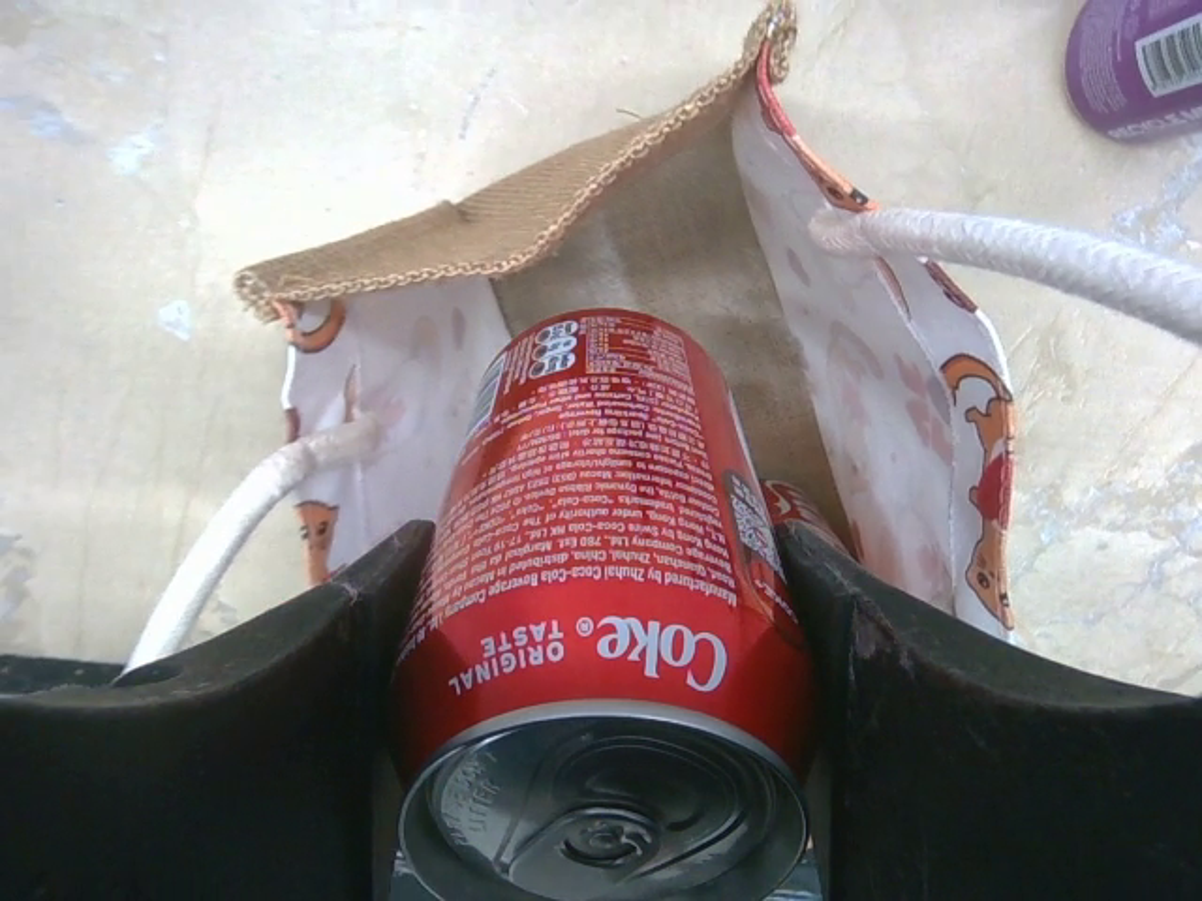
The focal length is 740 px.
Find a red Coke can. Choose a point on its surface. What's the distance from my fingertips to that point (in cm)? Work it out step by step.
Where the fingertips would meet: pixel (607, 538), depth ≈ 15.0 cm
Red Coke can: pixel (603, 519), depth ≈ 10.7 cm
Ahead = object depth - fingertip depth = 10.7 - 15.0 = -4.3 cm
Right of the fingertips ≈ 0.0 cm
Down from the fingertips ≈ -0.7 cm
Straight-line distance = √(ahead² + right² + down²) = √((-4.3)² + 0.0² + (-0.7)²) = 4.4 cm
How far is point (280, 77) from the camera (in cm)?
29.8
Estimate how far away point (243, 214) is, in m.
0.313
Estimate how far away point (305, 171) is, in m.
0.307
